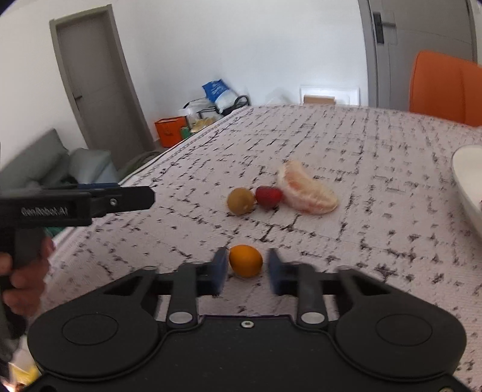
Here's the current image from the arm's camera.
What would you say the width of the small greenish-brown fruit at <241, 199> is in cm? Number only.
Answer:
2.7
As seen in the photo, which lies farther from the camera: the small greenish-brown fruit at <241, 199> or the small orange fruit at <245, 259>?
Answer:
small greenish-brown fruit
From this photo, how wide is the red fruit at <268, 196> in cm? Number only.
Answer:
2.5
